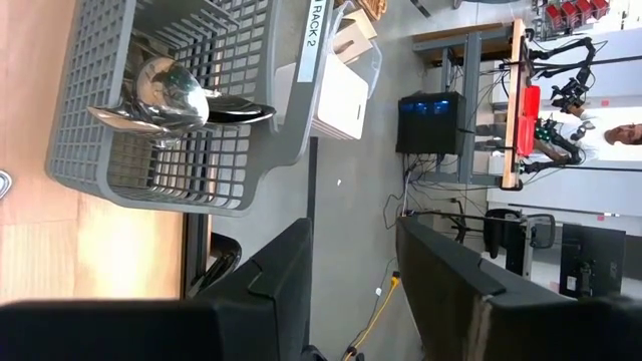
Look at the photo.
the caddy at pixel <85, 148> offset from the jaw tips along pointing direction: 11 cm.
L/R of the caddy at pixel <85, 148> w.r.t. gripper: Left.
